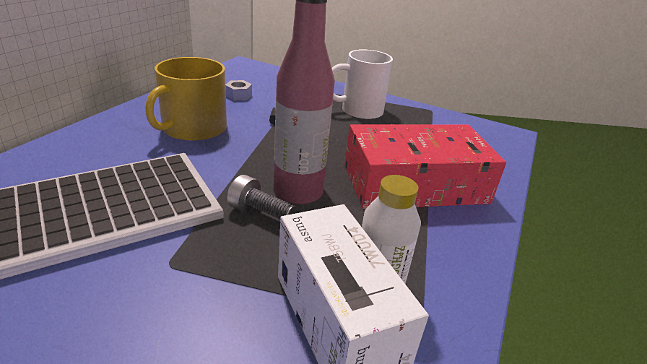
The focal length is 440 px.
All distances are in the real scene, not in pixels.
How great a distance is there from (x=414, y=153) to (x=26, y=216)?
400 millimetres

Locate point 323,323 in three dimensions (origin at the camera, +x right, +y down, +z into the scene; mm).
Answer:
(0, 100, 312)

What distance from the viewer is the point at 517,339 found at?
59.64 inches

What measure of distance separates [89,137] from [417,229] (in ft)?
1.52

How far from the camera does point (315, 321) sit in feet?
1.07

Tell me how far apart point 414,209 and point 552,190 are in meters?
2.30

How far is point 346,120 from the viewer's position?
2.310 feet

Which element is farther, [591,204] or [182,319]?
[591,204]

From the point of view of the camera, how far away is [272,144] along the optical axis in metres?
0.62

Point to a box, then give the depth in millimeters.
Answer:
(346, 291), 304 millimeters

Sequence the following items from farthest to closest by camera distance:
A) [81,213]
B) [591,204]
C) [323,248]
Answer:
[591,204]
[81,213]
[323,248]

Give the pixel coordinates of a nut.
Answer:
[238, 89]

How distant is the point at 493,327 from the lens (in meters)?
0.38

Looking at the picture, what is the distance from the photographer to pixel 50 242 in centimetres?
39.6

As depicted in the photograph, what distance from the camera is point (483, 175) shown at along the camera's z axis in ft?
1.68

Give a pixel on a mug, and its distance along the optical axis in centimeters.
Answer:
[365,83], 68.4 centimeters

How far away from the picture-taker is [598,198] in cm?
232.4

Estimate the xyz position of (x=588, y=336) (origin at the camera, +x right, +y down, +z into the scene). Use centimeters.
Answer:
(93.0, 54.0, 155.2)

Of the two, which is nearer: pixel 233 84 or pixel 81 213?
pixel 81 213

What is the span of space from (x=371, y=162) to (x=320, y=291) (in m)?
0.20
